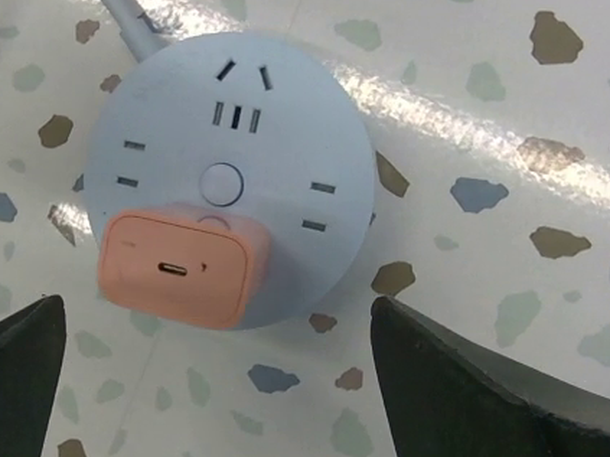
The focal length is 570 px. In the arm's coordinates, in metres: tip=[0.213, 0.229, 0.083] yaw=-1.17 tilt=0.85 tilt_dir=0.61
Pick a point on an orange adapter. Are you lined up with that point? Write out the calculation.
Orange adapter: at (186, 264)
Spot straight below the gripper: (217, 311)
Gap right in the image ~ -0.008 m
Gap up in the image ~ 0.013 m
Image right, in the arm's axes = (cos(yaw), sin(yaw)) = (cos(-1.17), sin(-1.17)) = (0.390, -0.921)
Image up, in the arm's axes = (-sin(yaw), cos(yaw)) = (0.921, 0.390)
Move = gap right * image right + gap up * image up = -0.008 * (0.390, -0.921) + 0.013 * (0.921, 0.390) = (0.009, 0.012) m
Target = tip + move = (0.213, 0.229) + (0.009, 0.012) = (0.222, 0.241) m
Length of the move = sqrt(0.009**2 + 0.012**2) = 0.015 m
Lined up (within 0.02 m)? 0.015 < 0.02, so yes
